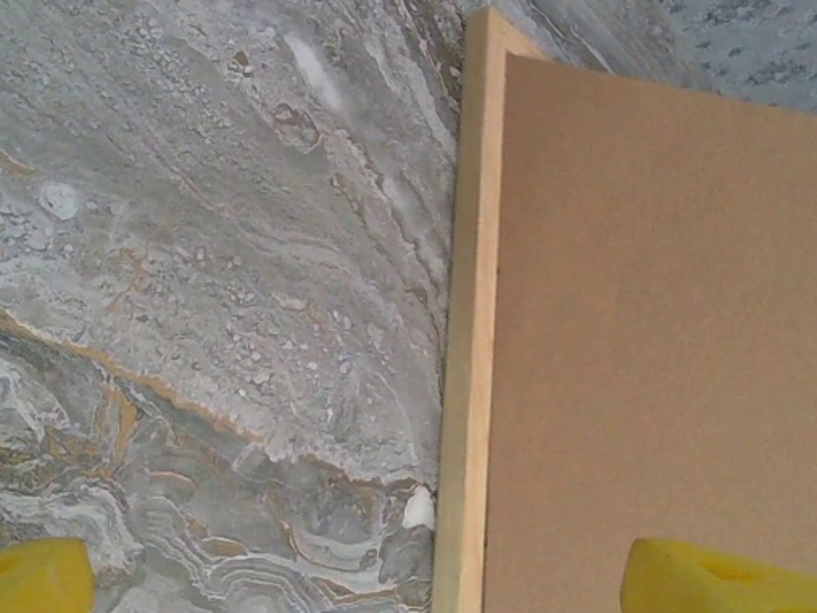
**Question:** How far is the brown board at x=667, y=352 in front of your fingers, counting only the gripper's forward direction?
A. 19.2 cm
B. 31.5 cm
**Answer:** A.

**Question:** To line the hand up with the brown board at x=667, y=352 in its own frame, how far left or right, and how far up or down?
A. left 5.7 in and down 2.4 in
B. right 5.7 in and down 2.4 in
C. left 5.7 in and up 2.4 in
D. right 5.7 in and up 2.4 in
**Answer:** B.

